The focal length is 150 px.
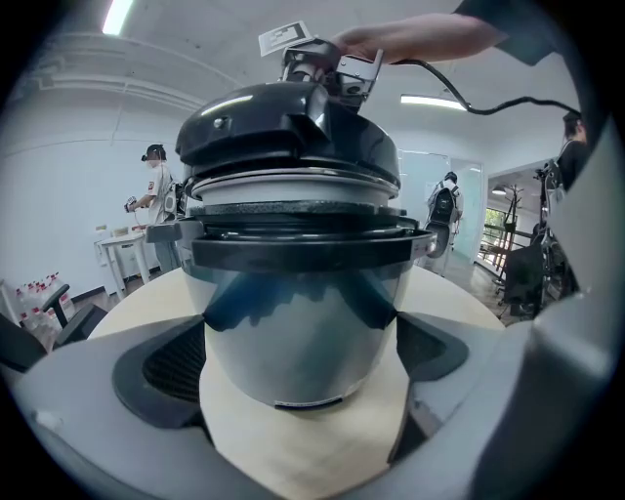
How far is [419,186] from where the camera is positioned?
2.821 m

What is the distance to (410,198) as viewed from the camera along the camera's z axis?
299.0 cm

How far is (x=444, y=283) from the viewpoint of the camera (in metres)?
0.392

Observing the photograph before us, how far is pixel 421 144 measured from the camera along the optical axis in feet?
8.305

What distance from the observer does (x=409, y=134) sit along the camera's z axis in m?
2.576

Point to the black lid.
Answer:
(283, 132)

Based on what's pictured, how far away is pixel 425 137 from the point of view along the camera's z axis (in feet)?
7.987

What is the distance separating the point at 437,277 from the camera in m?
0.430

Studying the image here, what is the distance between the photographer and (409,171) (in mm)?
2834
